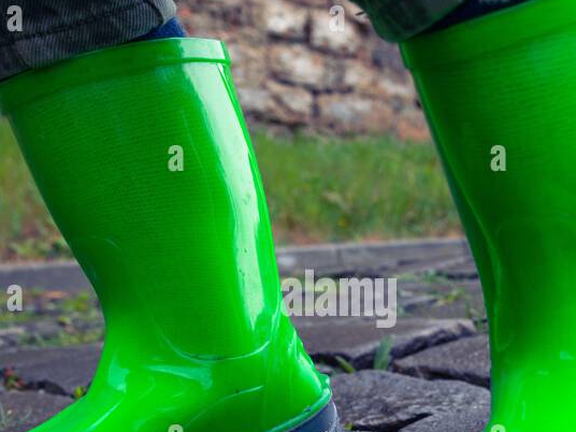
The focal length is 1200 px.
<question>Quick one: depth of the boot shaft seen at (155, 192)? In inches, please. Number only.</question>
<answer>18.6</answer>
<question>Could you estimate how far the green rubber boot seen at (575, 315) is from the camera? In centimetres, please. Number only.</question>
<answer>42.6</answer>
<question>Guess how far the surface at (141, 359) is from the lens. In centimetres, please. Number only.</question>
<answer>48.4</answer>
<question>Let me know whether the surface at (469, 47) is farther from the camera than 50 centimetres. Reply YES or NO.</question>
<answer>NO.</answer>
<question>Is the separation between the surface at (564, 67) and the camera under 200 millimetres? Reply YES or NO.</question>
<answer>NO.</answer>
